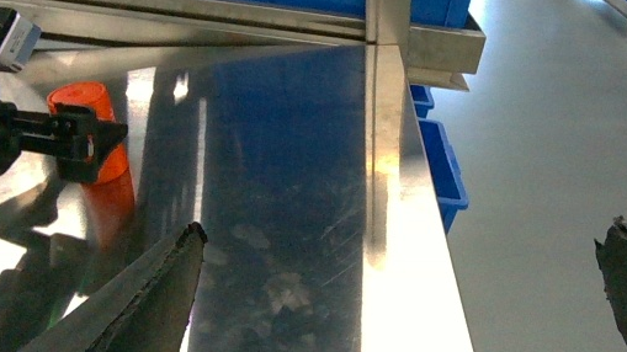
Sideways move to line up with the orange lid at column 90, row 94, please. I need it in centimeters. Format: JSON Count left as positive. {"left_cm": 24.2}
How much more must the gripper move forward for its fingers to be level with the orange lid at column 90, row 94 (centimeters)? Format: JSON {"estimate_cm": 30.1}
